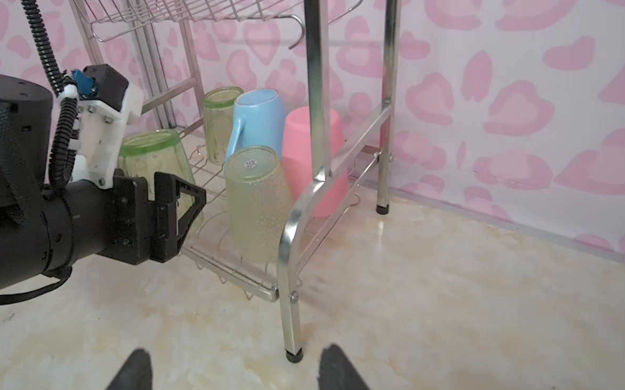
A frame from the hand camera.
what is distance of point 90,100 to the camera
24.2 cm.
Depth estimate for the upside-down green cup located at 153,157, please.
29.9 cm.
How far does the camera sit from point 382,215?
51.0 cm.
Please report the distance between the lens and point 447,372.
35.6 cm.
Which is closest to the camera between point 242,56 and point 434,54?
Point 434,54.
